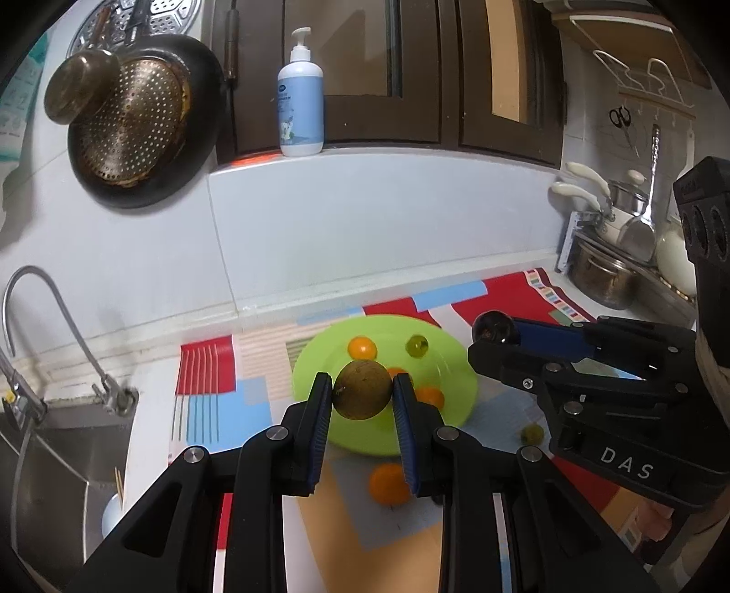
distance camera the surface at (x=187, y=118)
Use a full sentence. The range from the camera to the surface at (x=187, y=118) is 19.8 centimetres.
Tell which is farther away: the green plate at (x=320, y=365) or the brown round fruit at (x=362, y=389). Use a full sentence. Depth comparison of the green plate at (x=320, y=365) and the brown round fruit at (x=362, y=389): the farther is the green plate.
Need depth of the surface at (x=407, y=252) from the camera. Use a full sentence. The range from the camera to the surface at (x=407, y=252) is 43.5 centimetres.
